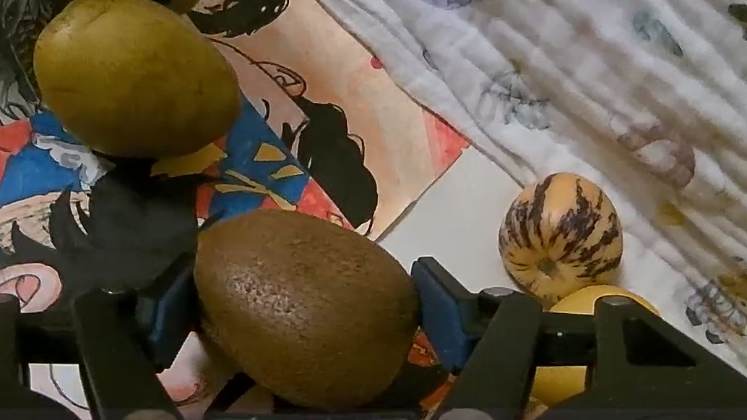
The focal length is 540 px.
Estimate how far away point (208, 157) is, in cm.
20.1
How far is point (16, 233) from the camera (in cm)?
15.6
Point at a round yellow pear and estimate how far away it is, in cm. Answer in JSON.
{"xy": [123, 71], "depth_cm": 15.5}
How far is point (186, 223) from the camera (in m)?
0.180
